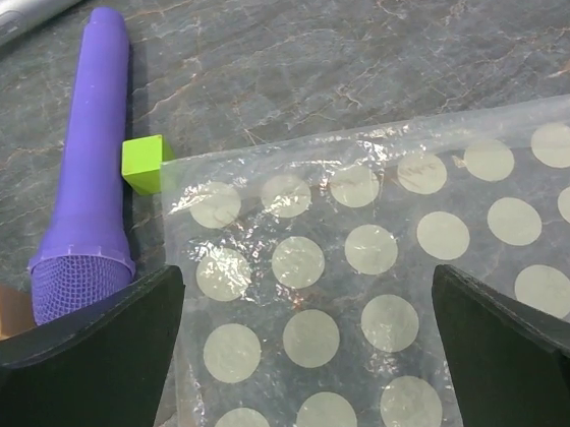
### How far do you reckon the zip-top bag seen at 411,233 is from the point at 311,12 in metres? Format: JSON
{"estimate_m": 0.193}

### How far do you reckon the point at 312,81 is from the point at 497,392 in metres? Format: JSON
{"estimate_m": 0.249}

### How far do you reckon the point at 273,156 is from the point at 489,103 in metres? Format: JSON
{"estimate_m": 0.143}

### How far do you reckon the point at 128,75 is from the point at 181,337 in metres? Format: JSON
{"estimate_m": 0.199}

